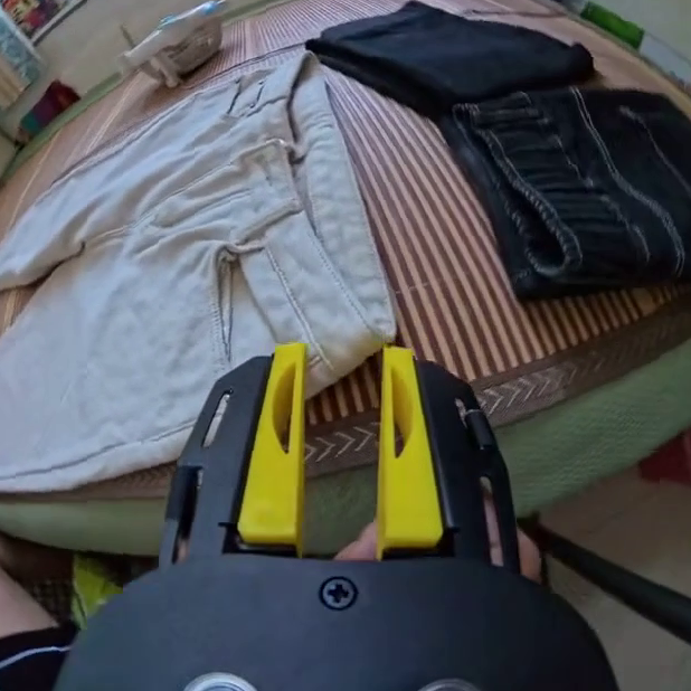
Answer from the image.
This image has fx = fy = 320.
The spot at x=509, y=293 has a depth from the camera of 0.272 m.
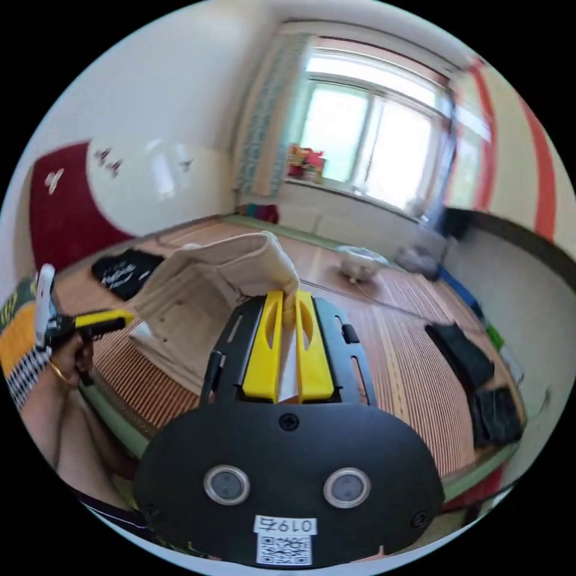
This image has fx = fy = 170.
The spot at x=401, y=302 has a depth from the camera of 0.929 m.
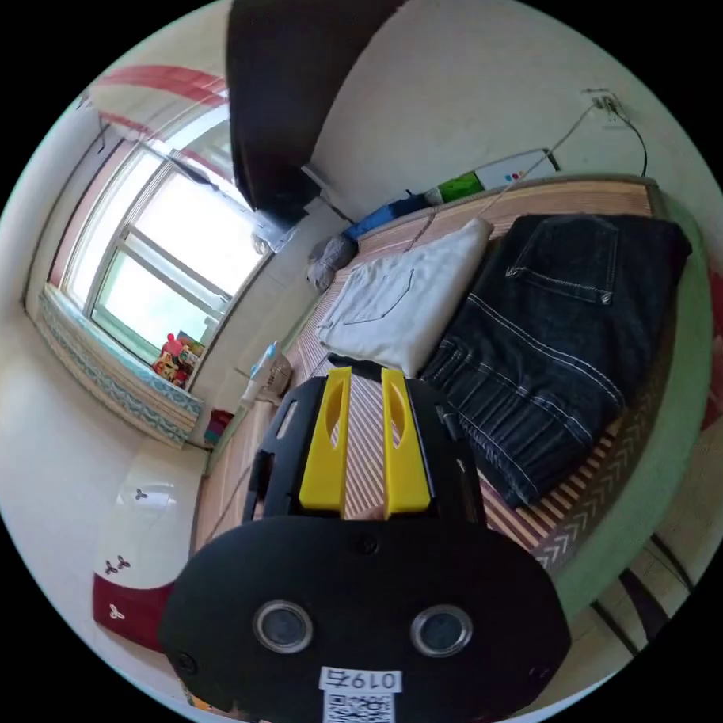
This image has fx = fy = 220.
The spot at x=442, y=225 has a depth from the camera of 0.762 m.
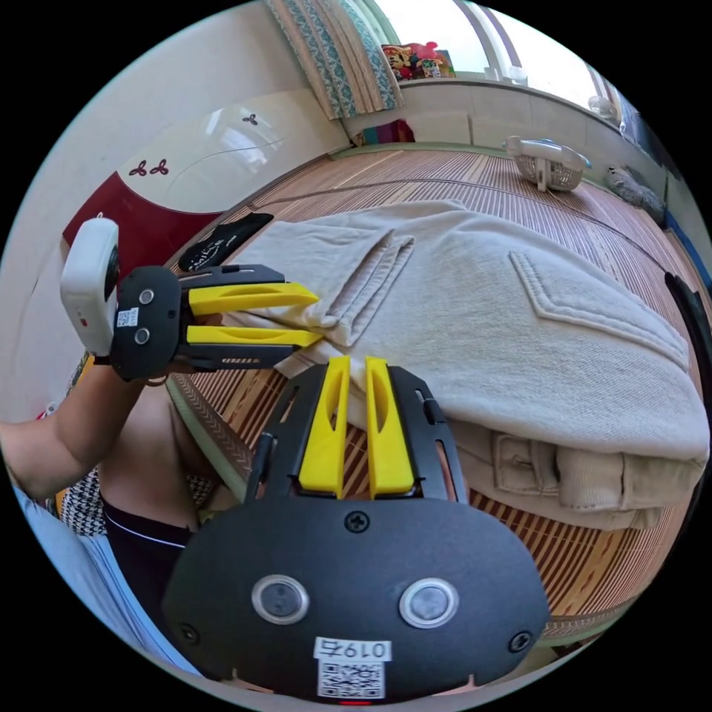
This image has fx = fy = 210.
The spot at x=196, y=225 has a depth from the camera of 0.804 m.
